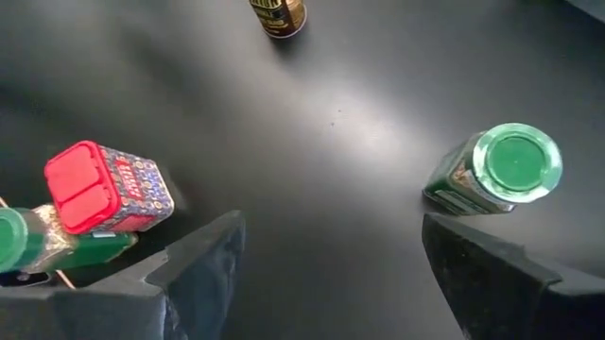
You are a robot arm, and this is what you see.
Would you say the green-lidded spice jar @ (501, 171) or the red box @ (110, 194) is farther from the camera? red box
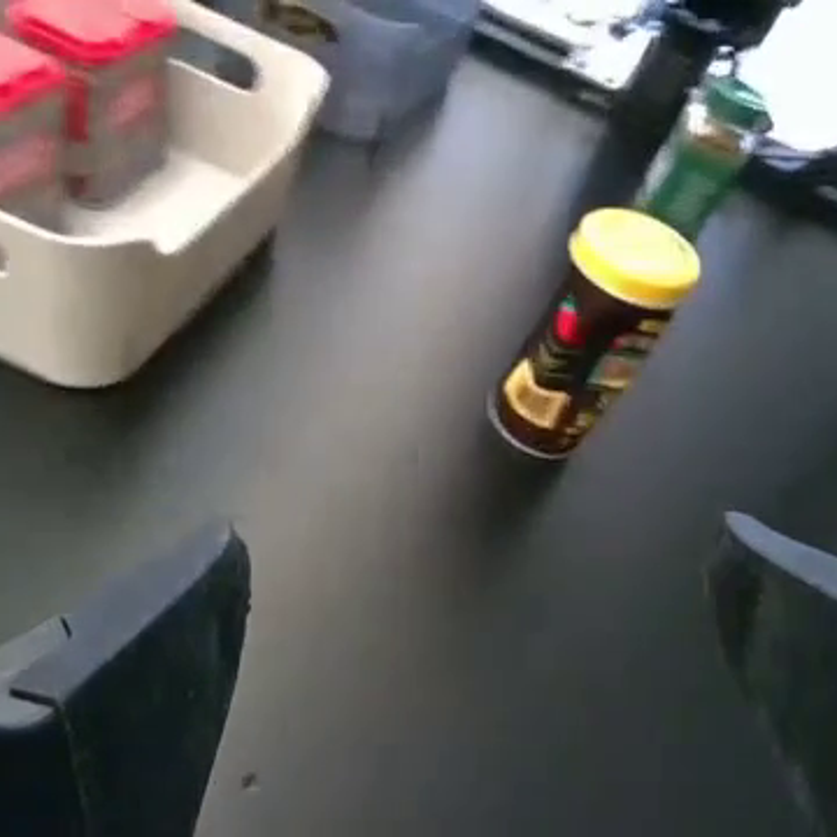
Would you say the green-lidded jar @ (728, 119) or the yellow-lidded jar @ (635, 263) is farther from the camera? green-lidded jar
